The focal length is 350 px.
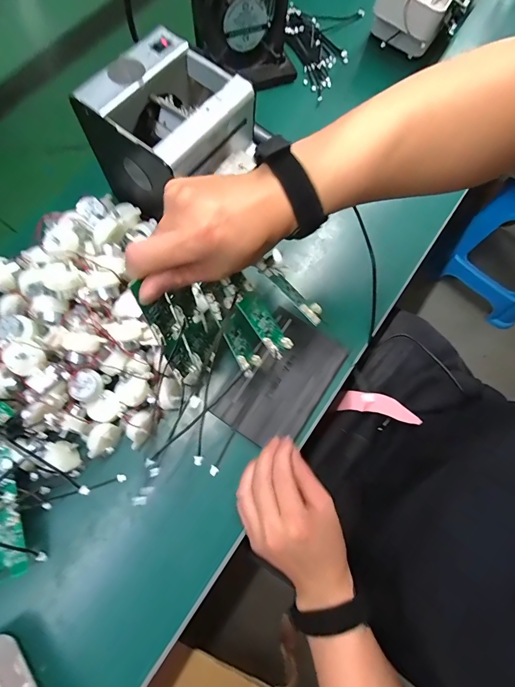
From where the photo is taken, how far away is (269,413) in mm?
382

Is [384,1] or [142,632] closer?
[142,632]

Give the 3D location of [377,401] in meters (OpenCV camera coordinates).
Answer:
(0.169, 0.081, 0.486)

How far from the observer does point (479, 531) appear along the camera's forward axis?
226mm

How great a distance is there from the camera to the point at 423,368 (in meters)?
0.497

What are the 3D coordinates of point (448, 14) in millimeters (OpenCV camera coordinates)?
(290, -498, 524)

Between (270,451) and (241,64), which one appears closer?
(270,451)

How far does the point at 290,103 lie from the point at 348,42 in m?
0.151

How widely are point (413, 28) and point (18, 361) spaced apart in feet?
2.171

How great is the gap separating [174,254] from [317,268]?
0.270m

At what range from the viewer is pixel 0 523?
31.5 cm

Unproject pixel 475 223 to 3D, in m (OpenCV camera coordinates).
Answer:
(0.638, -0.351, 1.010)

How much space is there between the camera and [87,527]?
0.350 metres

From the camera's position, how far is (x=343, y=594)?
1.043 feet

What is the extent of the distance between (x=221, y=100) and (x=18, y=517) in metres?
0.432

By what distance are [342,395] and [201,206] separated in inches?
14.83

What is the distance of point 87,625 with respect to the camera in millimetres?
341

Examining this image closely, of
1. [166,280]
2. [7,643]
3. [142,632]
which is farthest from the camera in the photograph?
[142,632]

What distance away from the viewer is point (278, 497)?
31.8 cm

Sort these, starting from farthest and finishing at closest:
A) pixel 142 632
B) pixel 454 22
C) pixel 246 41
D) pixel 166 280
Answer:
pixel 454 22 > pixel 246 41 > pixel 142 632 > pixel 166 280

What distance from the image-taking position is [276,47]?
0.500 metres

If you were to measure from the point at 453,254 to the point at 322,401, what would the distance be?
3.191 feet

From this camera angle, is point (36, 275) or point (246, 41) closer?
point (36, 275)
